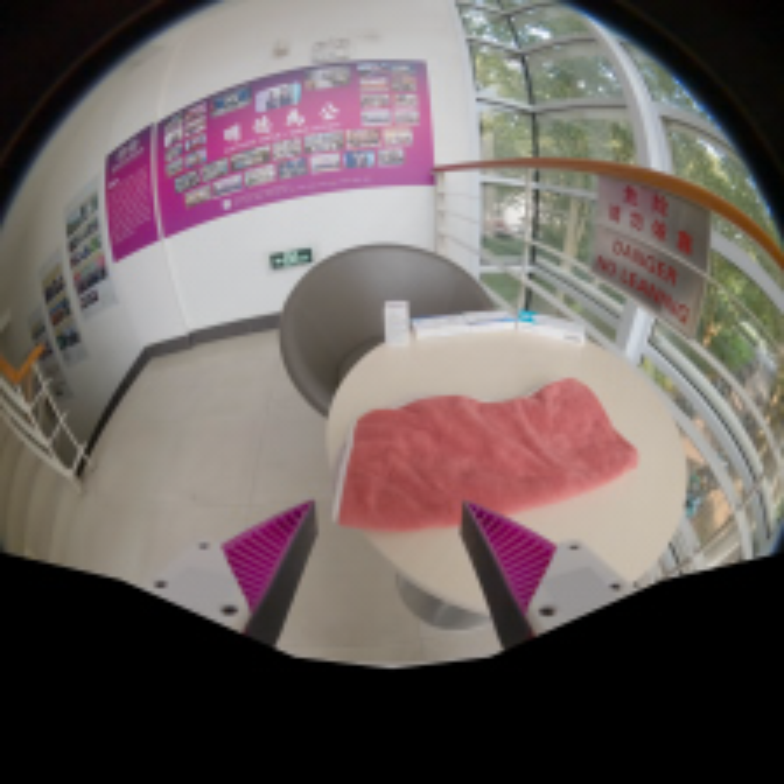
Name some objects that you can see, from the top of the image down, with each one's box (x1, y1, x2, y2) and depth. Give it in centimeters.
gray chair: [280, 245, 497, 416]; 109.0 cm
green exit sign: [270, 248, 315, 270]; 211.6 cm
white small box: [385, 301, 410, 346]; 53.5 cm
white small box: [518, 312, 584, 346]; 58.7 cm
white small box: [466, 312, 514, 332]; 60.4 cm
white small box: [413, 315, 469, 340]; 59.4 cm
red towel: [340, 378, 637, 528]; 33.1 cm

